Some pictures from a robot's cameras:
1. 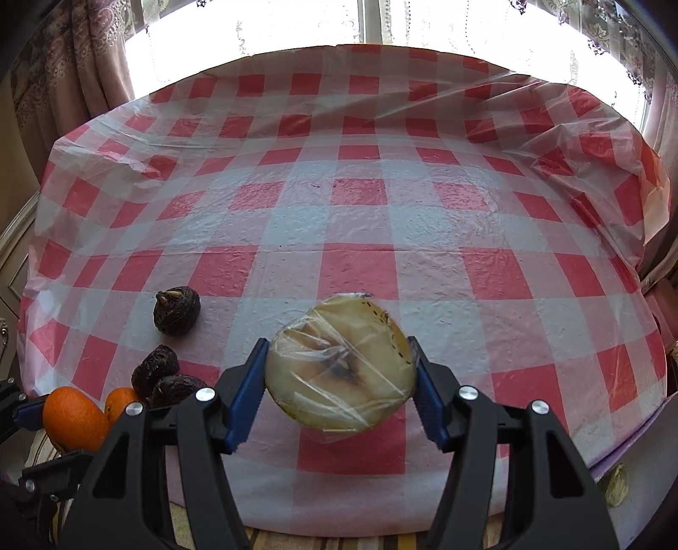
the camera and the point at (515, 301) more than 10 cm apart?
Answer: Yes.
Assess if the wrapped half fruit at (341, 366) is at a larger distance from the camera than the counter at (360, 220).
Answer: No.
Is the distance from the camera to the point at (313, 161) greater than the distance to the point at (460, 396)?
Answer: Yes.
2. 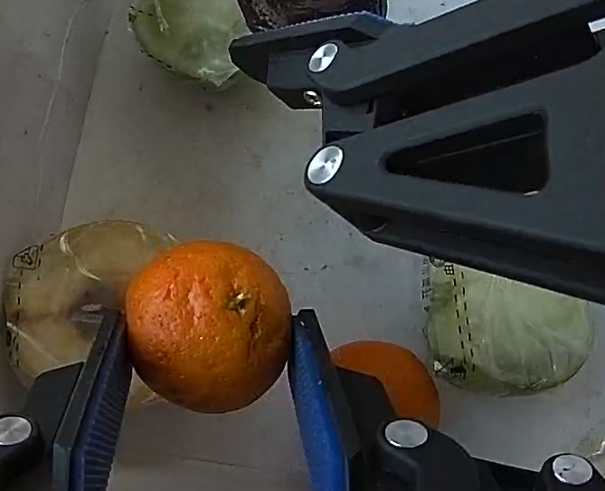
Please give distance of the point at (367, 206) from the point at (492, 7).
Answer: 3.6 cm.
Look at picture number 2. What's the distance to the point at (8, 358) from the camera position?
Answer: 15.3 cm.
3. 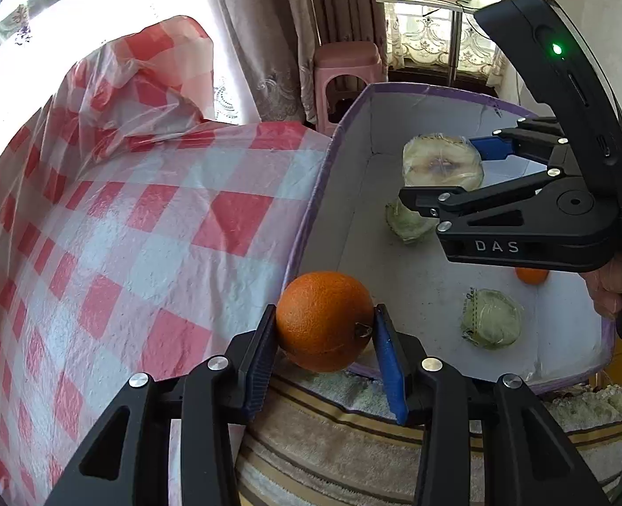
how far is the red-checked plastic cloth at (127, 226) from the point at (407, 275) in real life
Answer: 30.0 cm.
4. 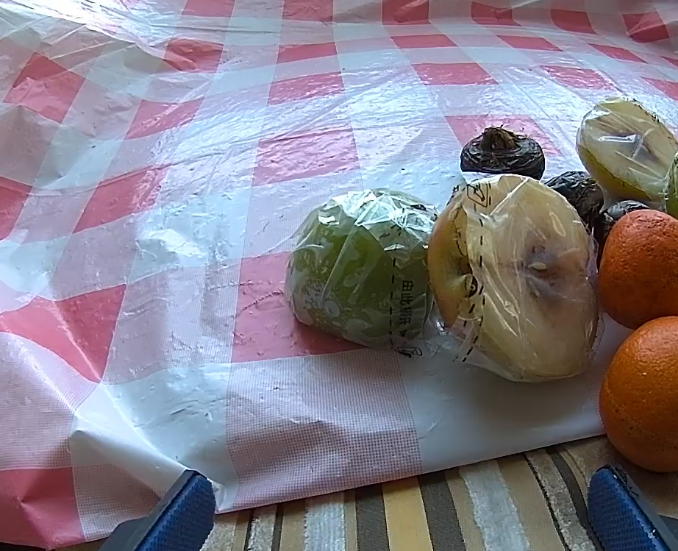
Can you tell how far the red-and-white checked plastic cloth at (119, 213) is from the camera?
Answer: 23.8 cm.
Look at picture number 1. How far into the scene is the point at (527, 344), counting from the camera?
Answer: 14.2 cm.
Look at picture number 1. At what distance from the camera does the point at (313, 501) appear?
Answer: 9.7 cm.
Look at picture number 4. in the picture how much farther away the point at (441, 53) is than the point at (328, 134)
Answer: 10.9 cm.
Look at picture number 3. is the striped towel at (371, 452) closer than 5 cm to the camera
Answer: No.
